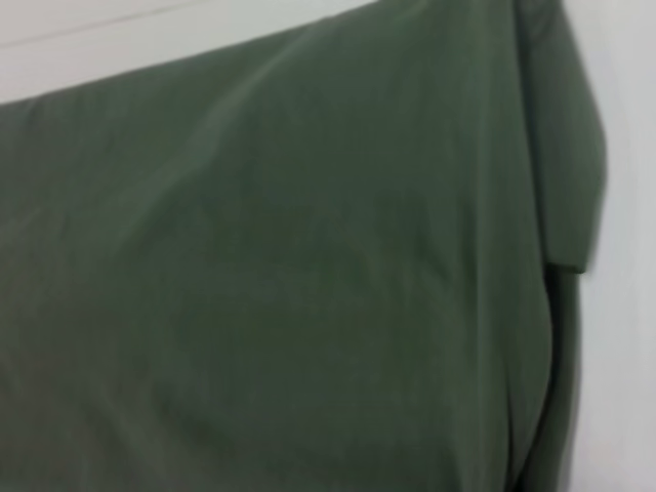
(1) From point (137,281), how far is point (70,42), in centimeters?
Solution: 21.0 centimetres
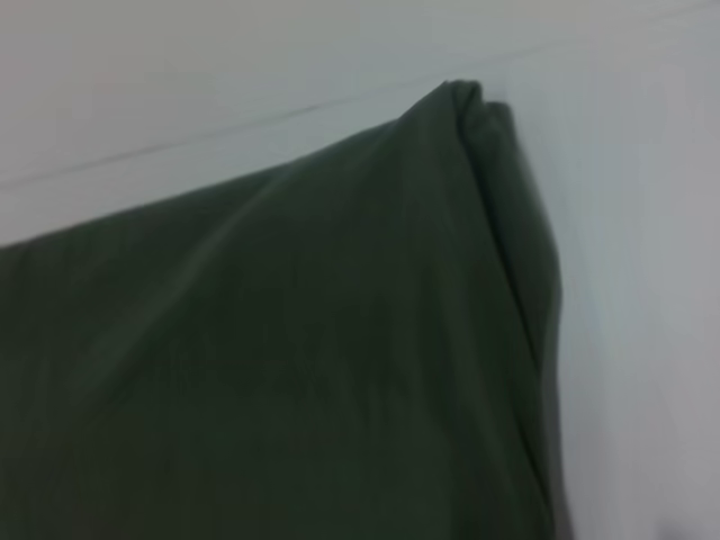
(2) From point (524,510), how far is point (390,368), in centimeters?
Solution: 6.8 centimetres
